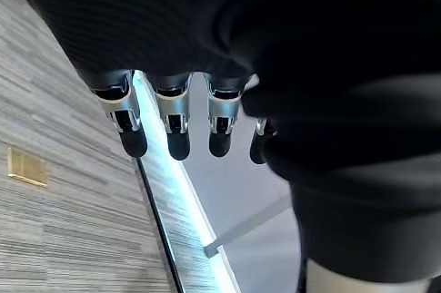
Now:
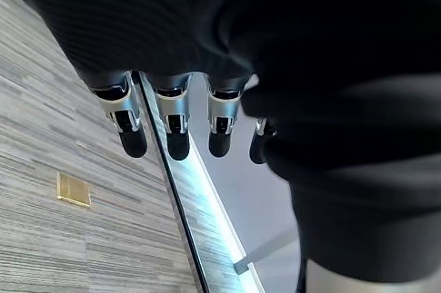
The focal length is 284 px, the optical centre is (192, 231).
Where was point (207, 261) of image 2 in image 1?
[177, 245]
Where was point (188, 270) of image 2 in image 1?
[157, 254]
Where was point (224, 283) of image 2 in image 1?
[193, 266]
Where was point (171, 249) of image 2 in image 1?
[139, 232]
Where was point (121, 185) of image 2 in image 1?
[83, 164]
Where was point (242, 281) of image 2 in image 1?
[212, 264]
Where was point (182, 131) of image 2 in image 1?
on the gripper
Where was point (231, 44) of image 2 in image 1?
on the gripper
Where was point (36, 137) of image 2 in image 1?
out of view
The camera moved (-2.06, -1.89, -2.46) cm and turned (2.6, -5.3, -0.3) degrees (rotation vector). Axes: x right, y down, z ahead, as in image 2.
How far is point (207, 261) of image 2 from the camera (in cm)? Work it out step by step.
Same point in image 1: (177, 245)
Lens distortion: small
Without the rotation = (177, 245) rotated by (-2.6, 5.3, 0.3) degrees = (203, 258)
Parallax in x = 203 − 207 = -4 px, too small to triangulate
Depth by eye ≈ 128.4 cm
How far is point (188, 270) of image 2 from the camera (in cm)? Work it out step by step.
Same point in image 1: (157, 254)
Lens distortion: small
Without the rotation = (157, 254) rotated by (-2.6, 5.3, 0.3) degrees = (183, 267)
Parallax in x = 183 − 188 = -5 px, too small to triangulate
Depth by eye ≈ 117.6 cm
